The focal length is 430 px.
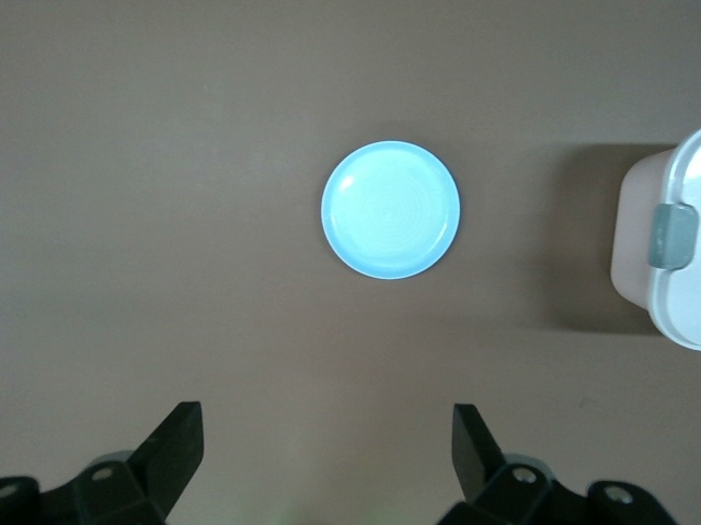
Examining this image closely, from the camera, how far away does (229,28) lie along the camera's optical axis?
571 millimetres

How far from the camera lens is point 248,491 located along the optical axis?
0.677 metres

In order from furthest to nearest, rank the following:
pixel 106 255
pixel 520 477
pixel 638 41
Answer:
pixel 106 255, pixel 638 41, pixel 520 477

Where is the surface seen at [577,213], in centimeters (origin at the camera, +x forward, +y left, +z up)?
(57.5, -30.5, 7.3)

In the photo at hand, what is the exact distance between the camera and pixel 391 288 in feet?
1.999

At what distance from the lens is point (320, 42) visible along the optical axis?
56.5 cm

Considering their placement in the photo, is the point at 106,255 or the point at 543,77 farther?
the point at 106,255

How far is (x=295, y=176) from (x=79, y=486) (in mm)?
526

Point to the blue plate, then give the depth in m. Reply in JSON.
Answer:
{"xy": [391, 211], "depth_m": 0.587}

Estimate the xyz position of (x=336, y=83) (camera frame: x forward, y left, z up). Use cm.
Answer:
(57.2, 2.3, 24.9)

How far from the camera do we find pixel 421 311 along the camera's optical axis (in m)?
0.611

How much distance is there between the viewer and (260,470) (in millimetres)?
670

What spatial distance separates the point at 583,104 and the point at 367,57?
0.954 ft

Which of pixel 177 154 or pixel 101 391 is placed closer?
pixel 177 154

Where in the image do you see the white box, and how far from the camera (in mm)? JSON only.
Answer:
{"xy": [663, 256], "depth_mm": 426}

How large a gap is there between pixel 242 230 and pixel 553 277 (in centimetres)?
44.5

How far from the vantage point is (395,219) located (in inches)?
23.15

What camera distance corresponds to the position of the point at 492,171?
57.5cm

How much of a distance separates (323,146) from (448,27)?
223 mm
